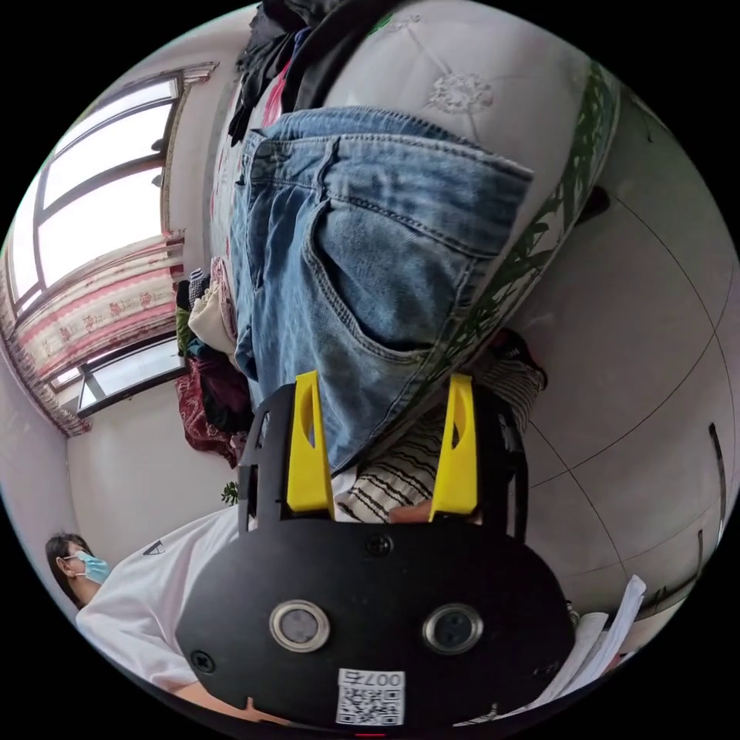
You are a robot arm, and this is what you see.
Measured from the camera, the surface at (480,196) is 76 millimetres away.
Measured from the camera, the surface at (208,435) is 1882 millimetres away.
Measured from the camera, the surface at (331,326) is 196 millimetres away.
Measured from the camera, the surface at (221,223) is 755 millimetres away.
Measured from the camera, the surface at (339,418) is 278 millimetres away.
Measured from the camera, the surface at (205,304) is 860 millimetres away.
The estimated distance from the surface at (410,290) to the surface at (221,223) is 1211 millimetres.
From the lens, the surface at (410,290) is about 134 millimetres away.
